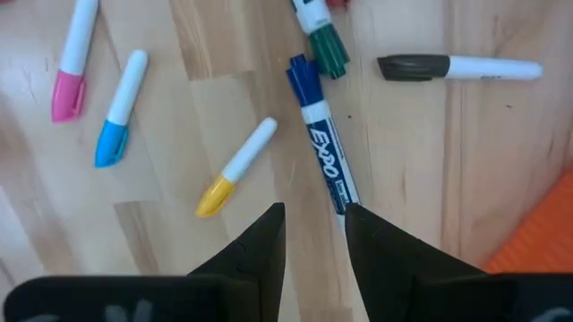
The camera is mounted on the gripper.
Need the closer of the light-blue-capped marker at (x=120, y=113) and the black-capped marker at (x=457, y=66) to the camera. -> Looks like the black-capped marker.
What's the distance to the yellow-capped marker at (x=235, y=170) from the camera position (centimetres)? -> Its depth is about 19.4 centimetres.
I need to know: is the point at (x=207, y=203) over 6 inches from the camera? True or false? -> True.
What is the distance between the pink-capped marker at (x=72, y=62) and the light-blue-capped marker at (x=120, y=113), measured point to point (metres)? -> 0.041 metres or so.
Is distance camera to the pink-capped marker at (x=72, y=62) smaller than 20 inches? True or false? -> True.
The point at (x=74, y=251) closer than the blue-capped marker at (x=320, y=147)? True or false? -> False.
